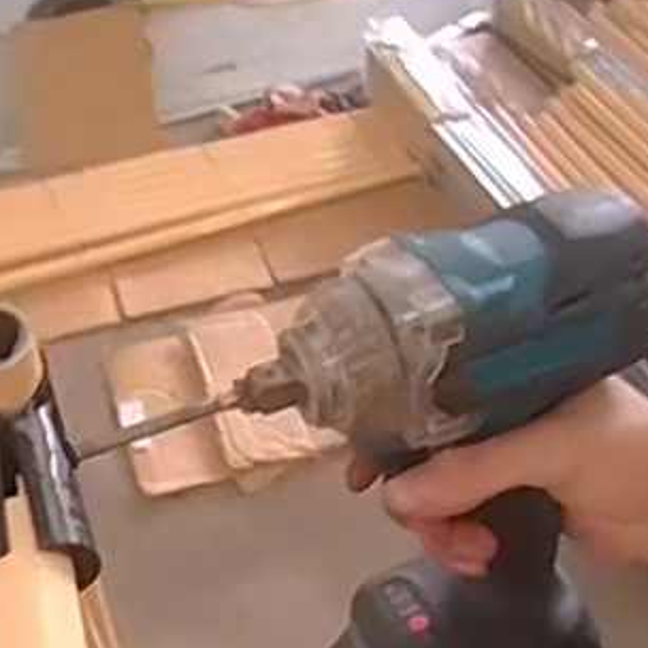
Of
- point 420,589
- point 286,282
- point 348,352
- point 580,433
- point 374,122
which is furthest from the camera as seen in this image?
point 374,122

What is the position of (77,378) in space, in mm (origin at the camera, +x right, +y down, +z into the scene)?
(-394, 87, 1903)

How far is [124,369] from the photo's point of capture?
75.61 inches

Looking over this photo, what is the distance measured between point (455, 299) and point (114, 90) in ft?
6.198

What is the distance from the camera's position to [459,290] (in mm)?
383

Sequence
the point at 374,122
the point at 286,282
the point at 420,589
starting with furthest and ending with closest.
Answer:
the point at 374,122 > the point at 286,282 > the point at 420,589

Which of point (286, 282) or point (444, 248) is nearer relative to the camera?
point (444, 248)

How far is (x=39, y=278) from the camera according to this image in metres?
1.982

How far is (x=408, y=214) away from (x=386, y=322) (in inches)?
72.04

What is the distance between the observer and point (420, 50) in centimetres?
219.8

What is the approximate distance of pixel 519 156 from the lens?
6.625 feet

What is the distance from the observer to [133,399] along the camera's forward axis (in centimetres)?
183.2

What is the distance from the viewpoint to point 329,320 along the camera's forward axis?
381mm

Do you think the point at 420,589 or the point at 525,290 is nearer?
the point at 525,290

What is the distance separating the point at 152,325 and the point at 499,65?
2.687 ft

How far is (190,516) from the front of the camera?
5.160ft

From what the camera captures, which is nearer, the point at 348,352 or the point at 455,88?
the point at 348,352

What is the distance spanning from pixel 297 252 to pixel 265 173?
28.2 centimetres

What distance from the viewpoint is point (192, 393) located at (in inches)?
74.23

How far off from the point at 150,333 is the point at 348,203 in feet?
1.459

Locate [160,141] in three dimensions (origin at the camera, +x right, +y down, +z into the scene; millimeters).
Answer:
(-300, -335, 2207)

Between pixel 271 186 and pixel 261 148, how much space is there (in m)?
0.073

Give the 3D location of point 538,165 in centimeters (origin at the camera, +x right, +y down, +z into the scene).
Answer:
(36.4, -26.9, 204.8)
